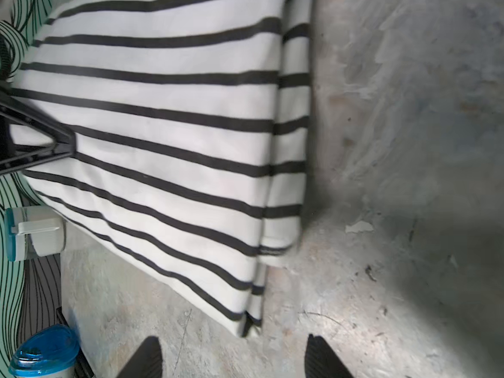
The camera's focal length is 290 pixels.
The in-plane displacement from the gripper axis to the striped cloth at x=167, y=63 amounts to 3.2 centimeters to the left and 7.3 centimeters up.
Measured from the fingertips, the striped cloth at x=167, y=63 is 13.2 centimeters away.
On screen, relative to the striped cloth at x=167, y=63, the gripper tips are lower.
